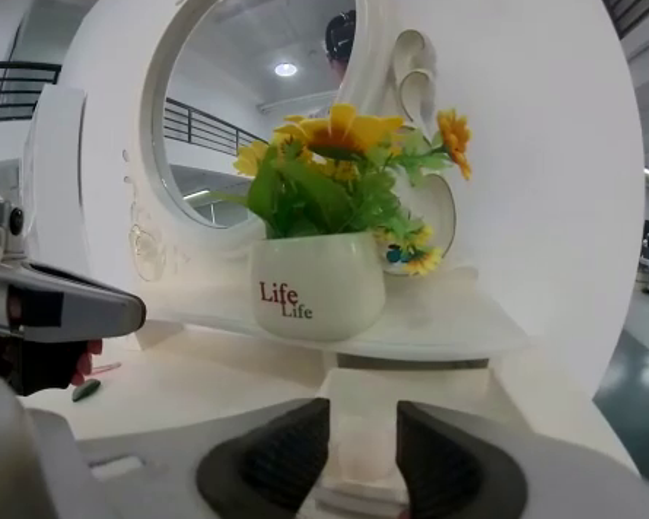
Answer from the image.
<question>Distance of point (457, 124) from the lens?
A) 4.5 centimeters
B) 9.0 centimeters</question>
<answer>B</answer>
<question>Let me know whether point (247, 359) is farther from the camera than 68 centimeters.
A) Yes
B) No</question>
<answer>B</answer>
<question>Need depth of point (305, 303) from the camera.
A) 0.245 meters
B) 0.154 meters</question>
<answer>B</answer>
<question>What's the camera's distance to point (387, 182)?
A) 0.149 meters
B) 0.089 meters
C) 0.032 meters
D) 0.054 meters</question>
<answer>A</answer>
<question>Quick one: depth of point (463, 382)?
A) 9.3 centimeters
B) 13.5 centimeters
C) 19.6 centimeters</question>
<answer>B</answer>
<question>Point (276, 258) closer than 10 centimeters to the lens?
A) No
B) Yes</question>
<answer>A</answer>
